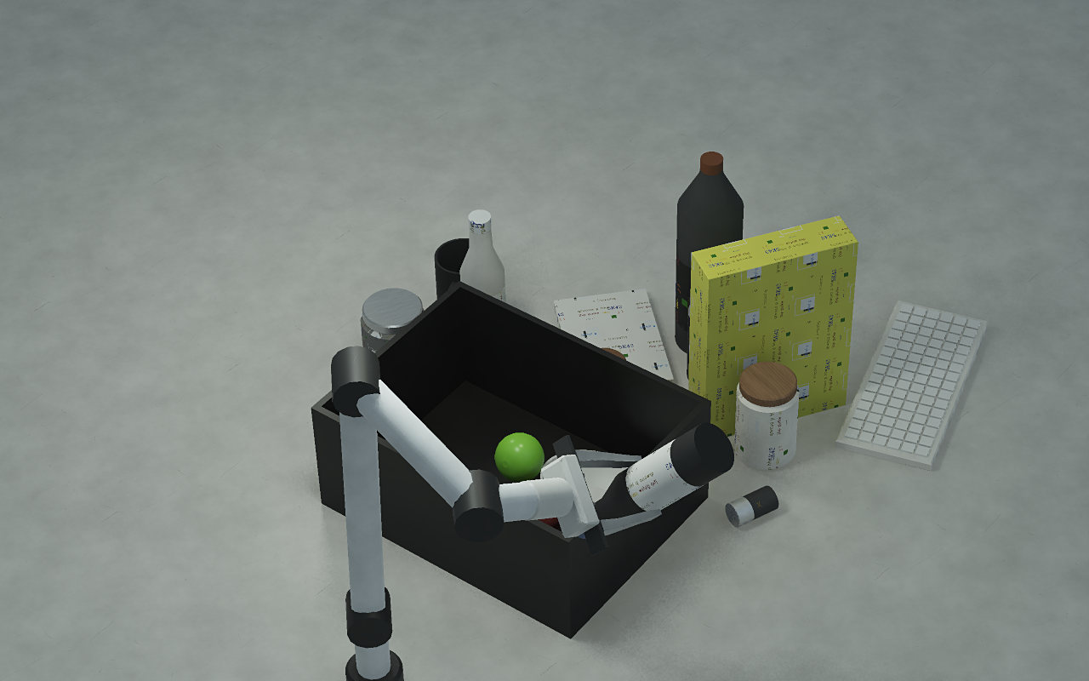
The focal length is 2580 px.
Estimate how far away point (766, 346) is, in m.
3.336
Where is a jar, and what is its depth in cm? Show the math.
Pixel: (766, 415)
Edges: (764, 469), (768, 362)
Size in pixels = √((768 - 764)² + (469 - 362)²) = 107 px
Actual size ≈ 14.2 cm
Distance from the camera = focal length · actual size / size in pixels = 2580 · 14.2 / 107 = 342.4 cm
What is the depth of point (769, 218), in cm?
376.0
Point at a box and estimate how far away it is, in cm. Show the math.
Pixel: (774, 314)
Edges: (690, 323), (851, 327)
Size in pixels = √((851 - 690)² + (327 - 323)²) = 161 px
Actual size ≈ 21.8 cm
Distance from the camera = focal length · actual size / size in pixels = 2580 · 21.8 / 161 = 349.3 cm
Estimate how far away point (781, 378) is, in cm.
331.5
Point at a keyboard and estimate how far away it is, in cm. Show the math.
Pixel: (912, 385)
Edges: (868, 367), (957, 402)
Size in pixels = √((957 - 868)² + (402 - 367)²) = 96 px
Actual size ≈ 12.9 cm
Distance from the camera = focal length · actual size / size in pixels = 2580 · 12.9 / 96 = 346.7 cm
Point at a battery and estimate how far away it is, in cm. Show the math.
Pixel: (751, 506)
Edges: (727, 517), (776, 494)
Size in pixels = √((776 - 727)² + (517 - 494)²) = 54 px
Actual size ≈ 6.9 cm
Distance from the camera = focal length · actual size / size in pixels = 2580 · 6.9 / 54 = 329.7 cm
